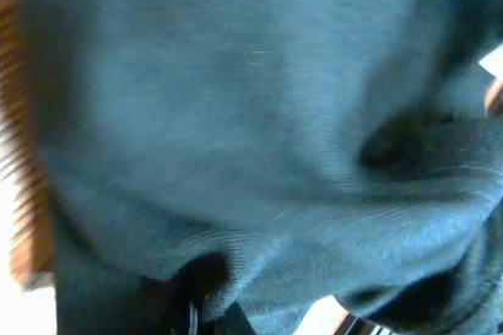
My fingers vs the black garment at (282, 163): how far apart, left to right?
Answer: Right 1.1in
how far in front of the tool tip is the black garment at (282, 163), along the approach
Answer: 2.2in
